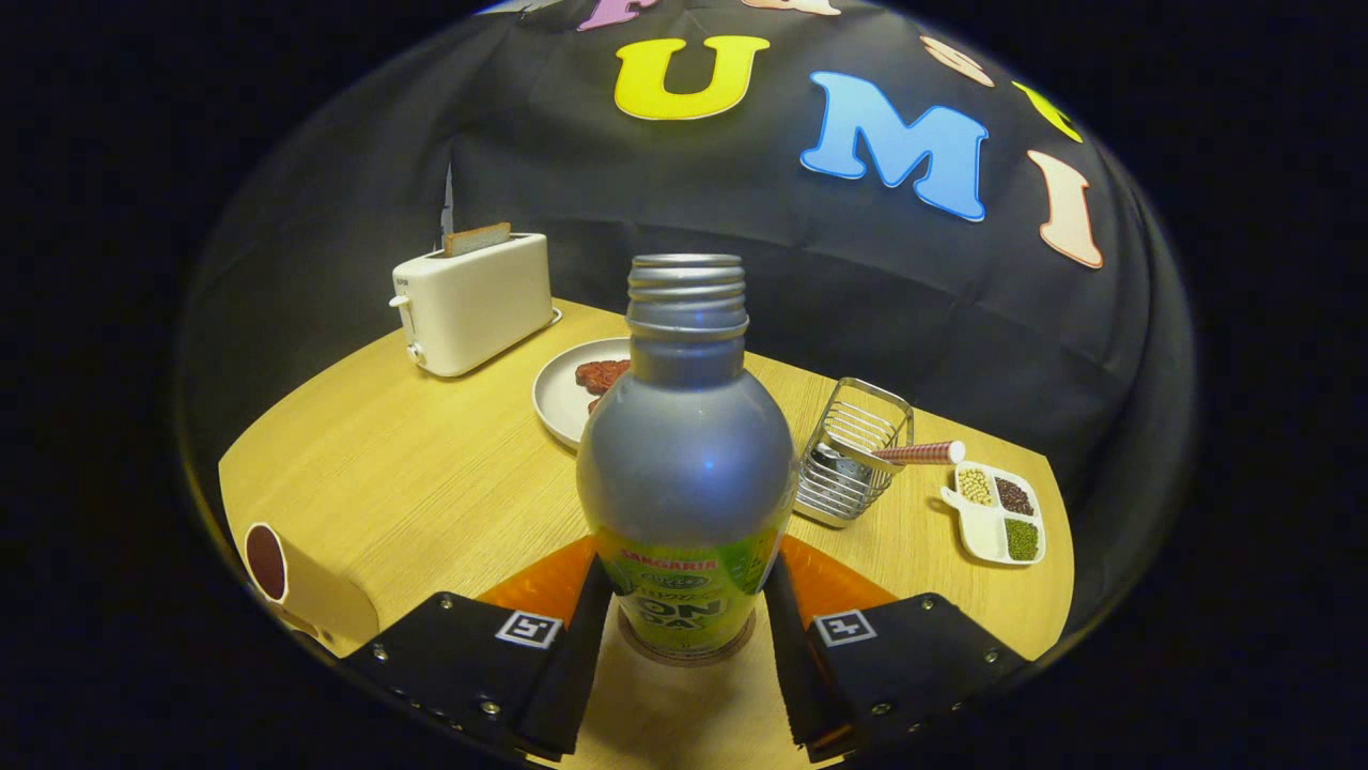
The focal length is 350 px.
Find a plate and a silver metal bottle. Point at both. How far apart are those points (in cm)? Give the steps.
Plate: at (566, 401), depth ≈ 35.2 cm
Silver metal bottle: at (684, 449), depth ≈ 7.4 cm
Difference in the image plane ≈ 13.1 cm
Depth difference = 35.2 - 7.4 = 27.8 cm
Straight-line distance = √(difference in the image plane² + depth difference²) = √(13.1² + 27.8²) = 30.7 cm
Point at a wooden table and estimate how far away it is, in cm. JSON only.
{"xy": [428, 471], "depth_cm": 25.7}
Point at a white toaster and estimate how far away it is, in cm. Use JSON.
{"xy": [476, 302], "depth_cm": 35.8}
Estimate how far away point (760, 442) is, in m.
0.080
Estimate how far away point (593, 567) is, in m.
0.111
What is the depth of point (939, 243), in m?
0.369
